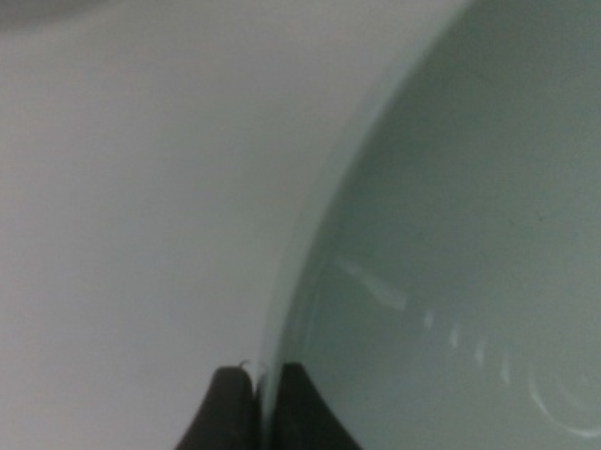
point <337, 400> depth from viewpoint (centimeters):
14.5
the mint green bowl at <515, 228> distance from lens (centimeters):
14.8
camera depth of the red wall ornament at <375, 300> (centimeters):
no red wall ornament in this image
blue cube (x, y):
not in the image
spatial distance point <405, 80> to point <460, 446> (centimeters):
12.5
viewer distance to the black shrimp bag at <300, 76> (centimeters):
black shrimp bag not visible
